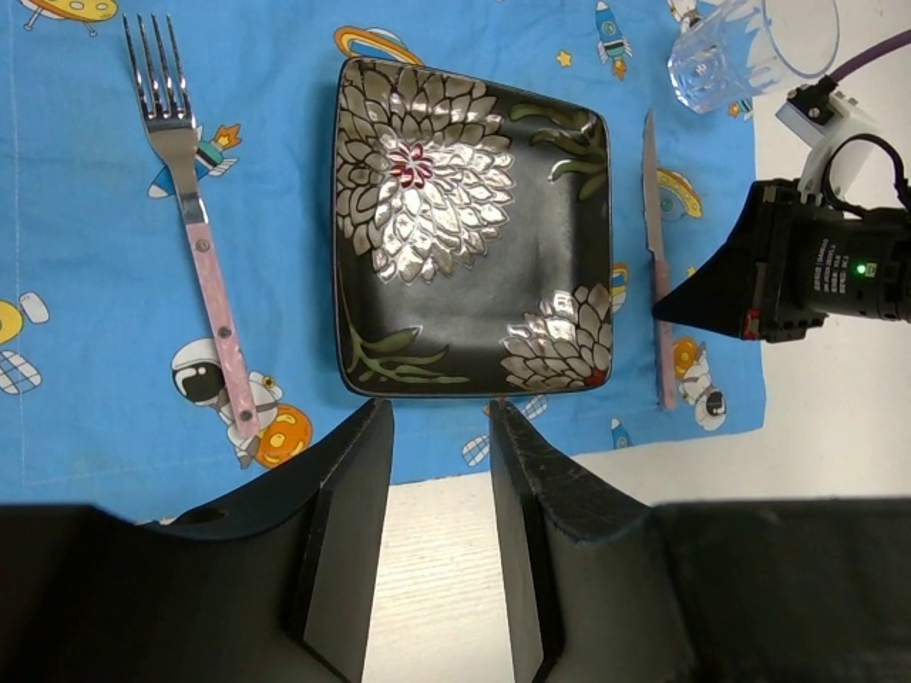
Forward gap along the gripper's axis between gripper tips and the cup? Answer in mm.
321

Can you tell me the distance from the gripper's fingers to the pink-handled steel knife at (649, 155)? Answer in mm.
357

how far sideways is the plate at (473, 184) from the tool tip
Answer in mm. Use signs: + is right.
+15

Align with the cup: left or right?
right

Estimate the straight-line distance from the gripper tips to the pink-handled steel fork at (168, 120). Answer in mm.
239

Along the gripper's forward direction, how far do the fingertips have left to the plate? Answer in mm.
223

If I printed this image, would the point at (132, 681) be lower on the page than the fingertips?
yes

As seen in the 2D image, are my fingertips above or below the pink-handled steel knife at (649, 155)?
below

